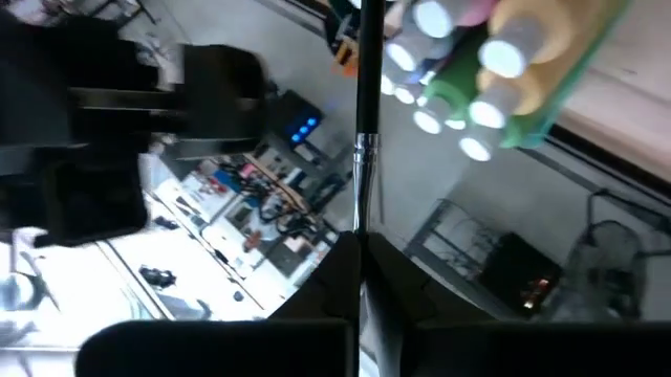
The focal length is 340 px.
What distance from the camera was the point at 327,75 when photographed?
293.8 cm

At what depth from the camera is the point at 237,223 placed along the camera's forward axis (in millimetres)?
4003

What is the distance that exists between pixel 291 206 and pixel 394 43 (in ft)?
12.418

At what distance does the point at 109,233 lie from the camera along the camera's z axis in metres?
0.189

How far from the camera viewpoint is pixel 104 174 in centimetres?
18.7

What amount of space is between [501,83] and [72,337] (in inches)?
154.48

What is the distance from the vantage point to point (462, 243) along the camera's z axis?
2.953 metres

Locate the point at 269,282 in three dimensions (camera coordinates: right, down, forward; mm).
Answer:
(-790, 1045, 3946)

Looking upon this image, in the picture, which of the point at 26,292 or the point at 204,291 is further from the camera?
the point at 204,291

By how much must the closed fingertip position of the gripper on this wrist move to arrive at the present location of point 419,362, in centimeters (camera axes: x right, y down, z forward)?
(0.4, 1.1, -5.0)

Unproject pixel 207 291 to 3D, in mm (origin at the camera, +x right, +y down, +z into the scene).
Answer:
(-1546, 1173, 3994)

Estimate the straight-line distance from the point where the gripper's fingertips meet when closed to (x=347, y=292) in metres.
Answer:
0.045

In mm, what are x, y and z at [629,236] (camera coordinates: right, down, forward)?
(1361, 203, 1563)

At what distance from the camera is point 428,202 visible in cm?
329.2

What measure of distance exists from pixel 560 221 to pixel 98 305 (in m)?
3.948

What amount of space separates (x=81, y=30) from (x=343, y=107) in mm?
3109

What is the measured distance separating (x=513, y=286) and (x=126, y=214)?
2742 mm

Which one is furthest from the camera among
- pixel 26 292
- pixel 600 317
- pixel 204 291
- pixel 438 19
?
pixel 204 291

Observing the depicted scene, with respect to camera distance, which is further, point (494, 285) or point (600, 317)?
point (494, 285)

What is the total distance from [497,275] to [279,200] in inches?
96.91

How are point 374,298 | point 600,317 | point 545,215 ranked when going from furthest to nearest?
point 545,215 → point 600,317 → point 374,298

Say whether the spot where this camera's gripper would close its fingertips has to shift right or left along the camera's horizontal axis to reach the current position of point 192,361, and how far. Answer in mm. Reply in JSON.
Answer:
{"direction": "left", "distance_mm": 25}

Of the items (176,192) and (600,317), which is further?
(176,192)

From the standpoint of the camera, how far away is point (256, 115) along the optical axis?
0.691 ft

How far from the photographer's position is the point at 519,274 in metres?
2.472

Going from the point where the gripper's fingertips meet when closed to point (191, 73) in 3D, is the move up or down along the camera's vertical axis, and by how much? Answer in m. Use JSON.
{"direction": "up", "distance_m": 0.079}

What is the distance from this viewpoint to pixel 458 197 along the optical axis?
275.5 cm
